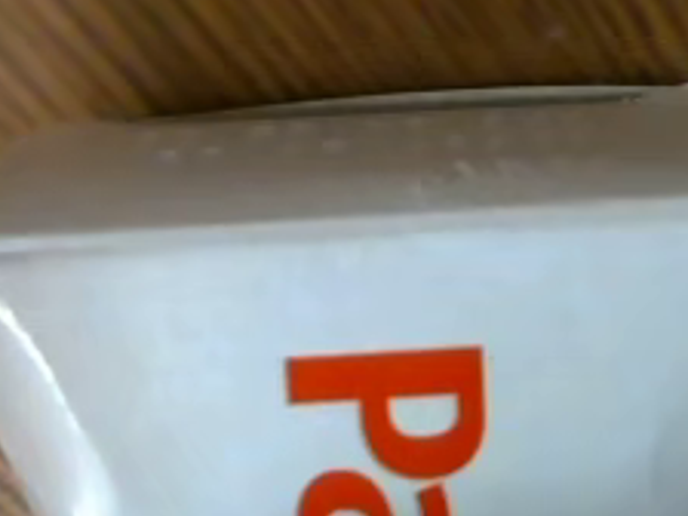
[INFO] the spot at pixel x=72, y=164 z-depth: 6.2 centimetres
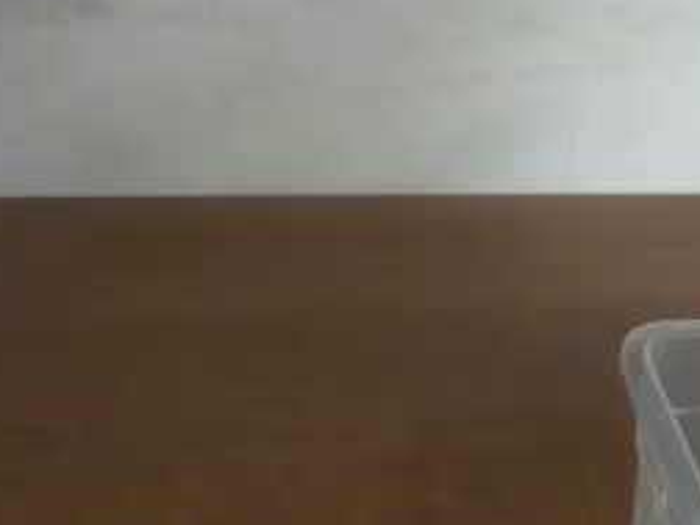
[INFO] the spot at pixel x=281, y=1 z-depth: 58.0 centimetres
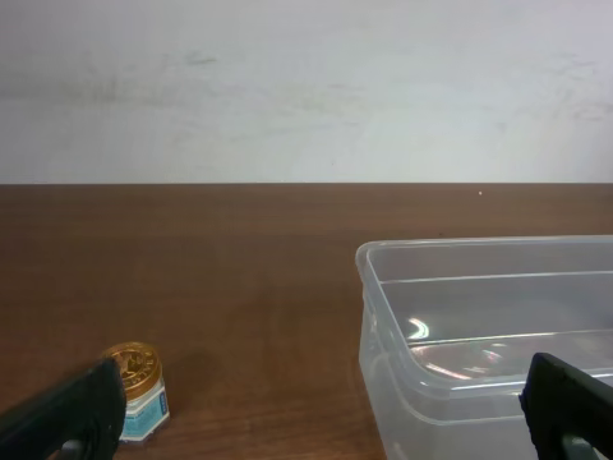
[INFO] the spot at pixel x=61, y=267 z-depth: 42.1 centimetres
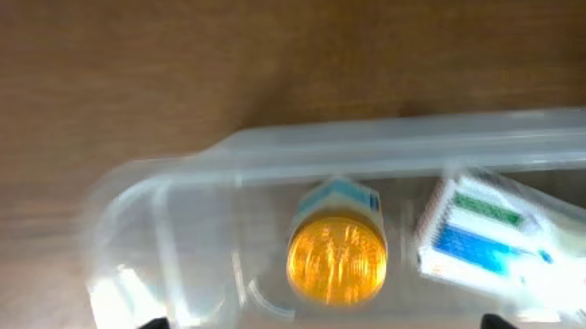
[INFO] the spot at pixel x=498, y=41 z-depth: 19.4 centimetres
